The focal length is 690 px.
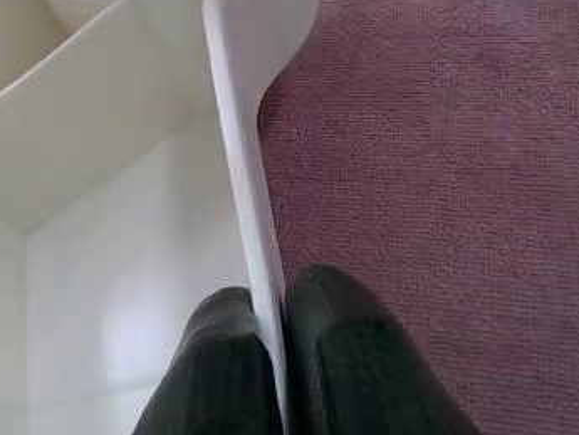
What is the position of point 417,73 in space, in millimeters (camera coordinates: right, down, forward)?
(31, -35, 172)

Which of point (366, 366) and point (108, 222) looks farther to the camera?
point (108, 222)

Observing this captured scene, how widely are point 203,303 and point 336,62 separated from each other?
0.113m

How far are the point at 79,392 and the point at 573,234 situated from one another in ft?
0.351

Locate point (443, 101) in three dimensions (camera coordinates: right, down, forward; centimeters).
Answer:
(3.6, -2.7, 16.6)

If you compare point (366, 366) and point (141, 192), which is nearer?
point (366, 366)

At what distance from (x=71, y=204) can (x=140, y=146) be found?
0.023 meters

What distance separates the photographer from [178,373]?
0.227ft

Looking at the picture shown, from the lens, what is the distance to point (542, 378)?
0.128 metres

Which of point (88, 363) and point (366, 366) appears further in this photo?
point (88, 363)

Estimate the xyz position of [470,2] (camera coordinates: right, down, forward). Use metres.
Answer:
(0.045, -0.054, 0.180)

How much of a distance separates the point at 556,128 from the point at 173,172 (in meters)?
0.085

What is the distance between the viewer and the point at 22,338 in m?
0.151

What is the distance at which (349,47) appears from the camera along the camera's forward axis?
0.182m

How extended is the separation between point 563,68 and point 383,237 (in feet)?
0.187

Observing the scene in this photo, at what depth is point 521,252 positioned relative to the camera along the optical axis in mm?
142

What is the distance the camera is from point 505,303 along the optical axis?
137 mm

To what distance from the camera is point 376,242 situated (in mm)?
152

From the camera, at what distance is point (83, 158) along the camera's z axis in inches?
6.23

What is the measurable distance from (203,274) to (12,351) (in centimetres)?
4.7

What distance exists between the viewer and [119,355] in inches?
5.71
